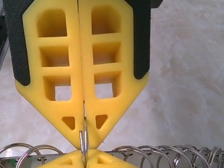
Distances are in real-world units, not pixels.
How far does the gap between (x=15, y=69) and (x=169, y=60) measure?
36.9 centimetres

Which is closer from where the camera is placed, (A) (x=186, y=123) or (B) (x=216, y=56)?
(A) (x=186, y=123)

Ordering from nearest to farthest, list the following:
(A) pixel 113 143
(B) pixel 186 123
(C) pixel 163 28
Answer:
1. (A) pixel 113 143
2. (B) pixel 186 123
3. (C) pixel 163 28

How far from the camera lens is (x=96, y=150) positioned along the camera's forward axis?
8.8 cm

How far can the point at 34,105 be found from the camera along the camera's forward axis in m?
0.086

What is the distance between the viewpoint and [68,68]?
85 mm

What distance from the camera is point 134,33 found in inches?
3.36

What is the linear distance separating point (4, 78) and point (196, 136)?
31.0 cm

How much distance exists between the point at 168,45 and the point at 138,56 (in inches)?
14.84

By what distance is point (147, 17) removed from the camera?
0.085m

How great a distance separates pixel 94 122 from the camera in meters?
0.091

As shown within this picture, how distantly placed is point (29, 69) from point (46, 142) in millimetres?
244

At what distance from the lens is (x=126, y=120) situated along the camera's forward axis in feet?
1.098

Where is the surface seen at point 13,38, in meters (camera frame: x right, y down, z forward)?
(-0.036, -0.017, 0.079)

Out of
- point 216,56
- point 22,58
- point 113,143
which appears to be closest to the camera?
point 22,58

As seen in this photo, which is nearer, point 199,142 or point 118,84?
point 118,84

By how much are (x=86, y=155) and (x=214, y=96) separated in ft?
1.109

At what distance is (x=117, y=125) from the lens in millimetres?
329

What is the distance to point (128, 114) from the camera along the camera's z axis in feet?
1.120

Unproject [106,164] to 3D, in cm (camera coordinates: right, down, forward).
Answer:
(-0.2, 2.8, 7.8)

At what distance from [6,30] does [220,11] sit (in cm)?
47.4

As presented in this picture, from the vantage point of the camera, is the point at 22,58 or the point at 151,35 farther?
the point at 151,35

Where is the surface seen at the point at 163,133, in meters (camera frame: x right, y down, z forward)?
(0.070, 0.069, 0.326)
